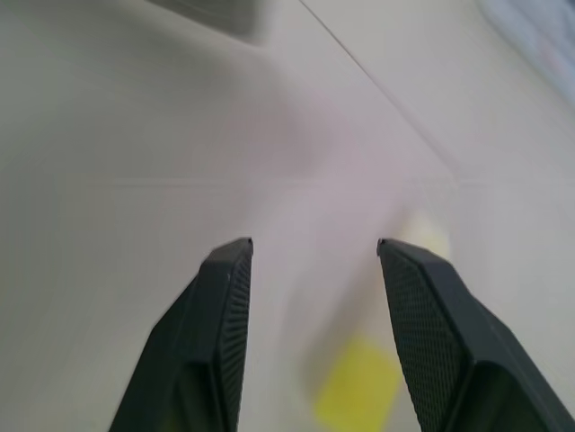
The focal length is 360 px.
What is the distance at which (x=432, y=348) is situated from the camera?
6.6cm

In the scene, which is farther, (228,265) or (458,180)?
(458,180)

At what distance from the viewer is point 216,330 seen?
0.201ft

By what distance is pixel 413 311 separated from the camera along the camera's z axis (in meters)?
0.07

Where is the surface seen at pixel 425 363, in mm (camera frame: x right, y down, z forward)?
(27, 28, 69)

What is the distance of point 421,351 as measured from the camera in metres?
0.07

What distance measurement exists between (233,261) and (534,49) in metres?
0.46

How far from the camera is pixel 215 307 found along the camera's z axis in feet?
0.21

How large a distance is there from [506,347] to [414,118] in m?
0.23

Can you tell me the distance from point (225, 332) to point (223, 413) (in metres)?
0.01

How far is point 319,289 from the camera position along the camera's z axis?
16.2cm

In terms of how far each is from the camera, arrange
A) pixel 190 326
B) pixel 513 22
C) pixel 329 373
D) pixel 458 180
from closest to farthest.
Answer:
pixel 190 326, pixel 329 373, pixel 458 180, pixel 513 22

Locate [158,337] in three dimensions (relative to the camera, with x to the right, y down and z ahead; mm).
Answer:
(-22, 21, 62)

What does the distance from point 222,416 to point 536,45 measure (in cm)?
49.0

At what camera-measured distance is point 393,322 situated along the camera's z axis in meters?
0.09

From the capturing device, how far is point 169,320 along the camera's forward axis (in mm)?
64

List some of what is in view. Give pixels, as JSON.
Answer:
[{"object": "highlighter", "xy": [359, 388]}]

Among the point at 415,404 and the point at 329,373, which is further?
the point at 329,373
